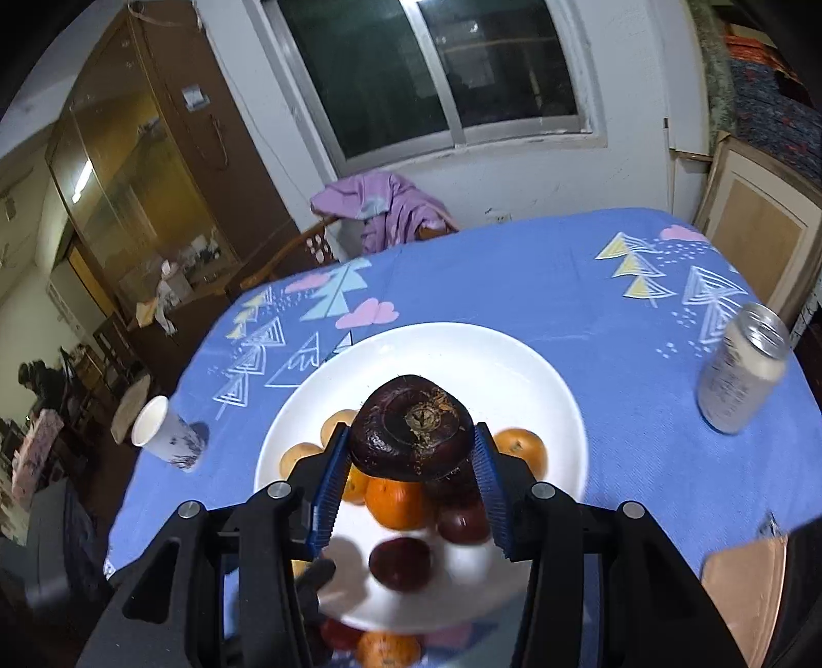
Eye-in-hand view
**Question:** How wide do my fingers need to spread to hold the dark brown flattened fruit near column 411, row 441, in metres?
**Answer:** 0.045 metres

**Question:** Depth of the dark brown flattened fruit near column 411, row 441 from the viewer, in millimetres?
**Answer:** Roughly 106 millimetres from the viewpoint.

